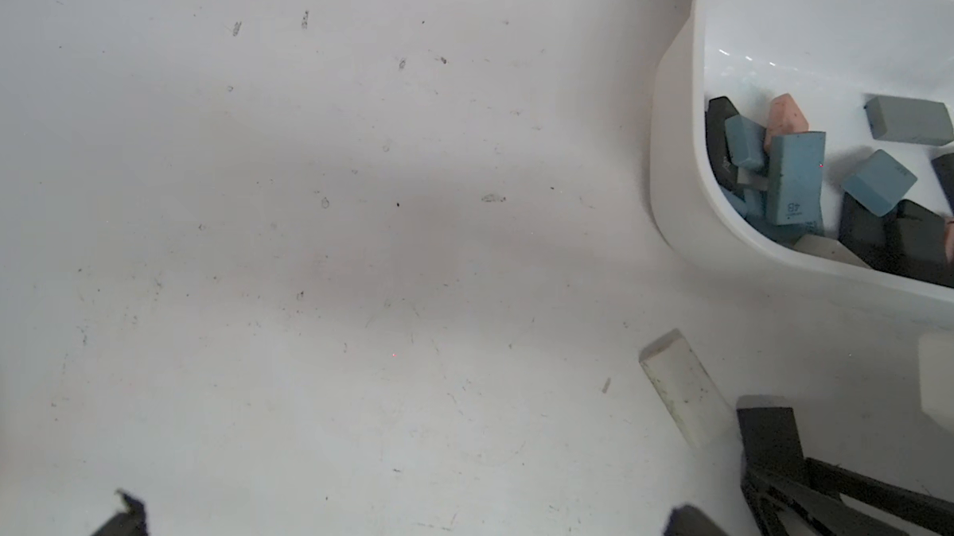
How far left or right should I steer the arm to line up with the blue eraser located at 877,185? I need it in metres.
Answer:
right 0.261 metres
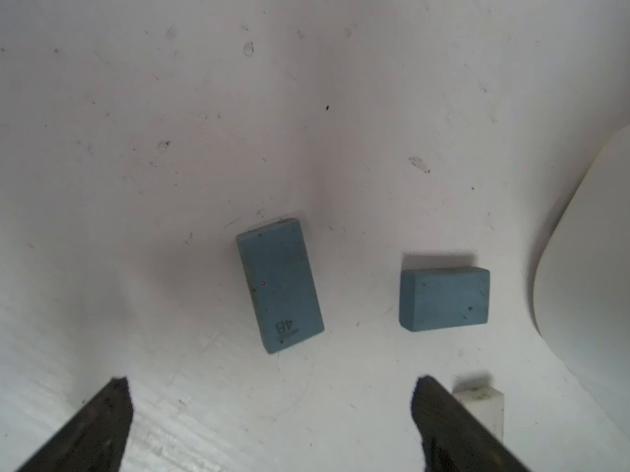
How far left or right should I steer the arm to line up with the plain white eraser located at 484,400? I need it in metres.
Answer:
right 0.106 metres
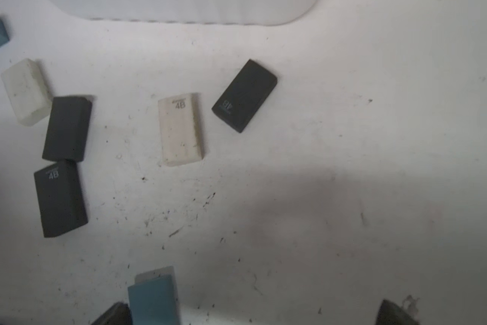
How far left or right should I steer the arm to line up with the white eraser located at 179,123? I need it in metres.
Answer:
left 0.051 metres
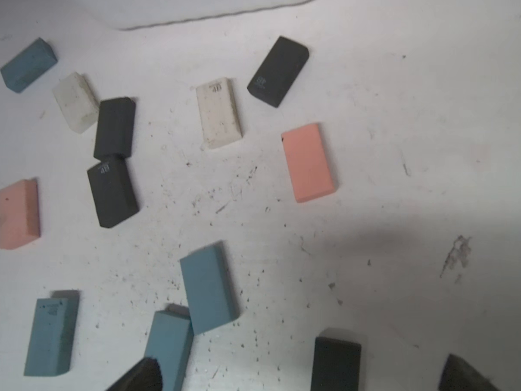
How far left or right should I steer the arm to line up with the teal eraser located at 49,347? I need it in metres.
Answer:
left 0.162 metres
